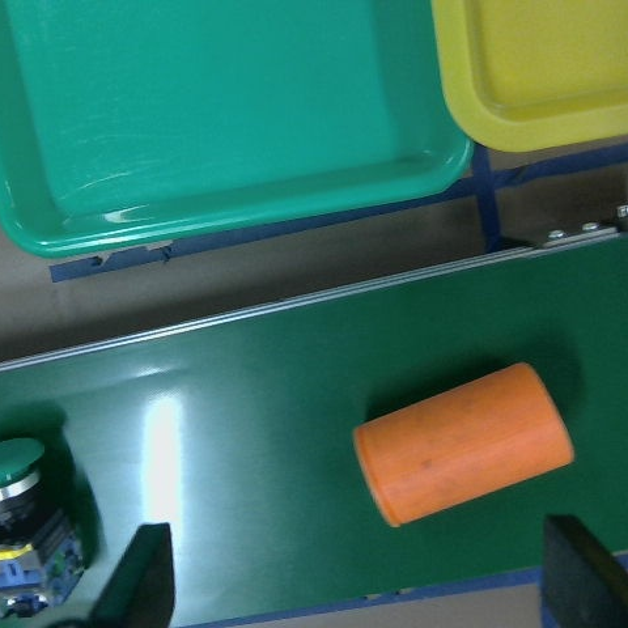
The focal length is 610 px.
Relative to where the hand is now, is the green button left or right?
That's left.

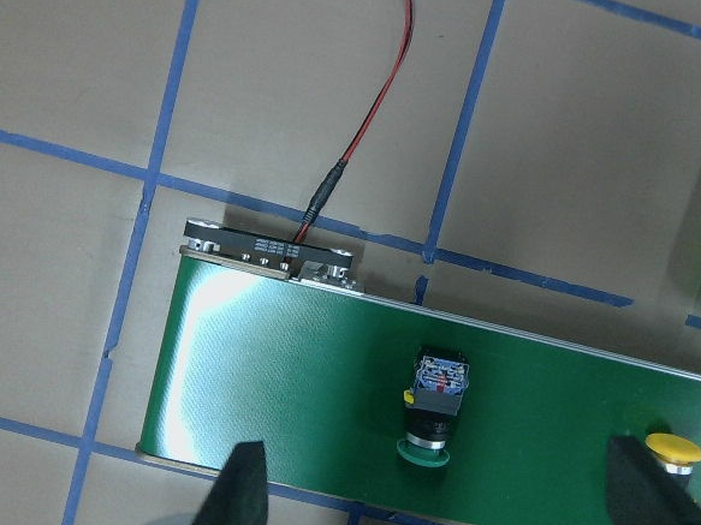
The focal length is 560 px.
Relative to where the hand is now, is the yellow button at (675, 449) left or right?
That's right.

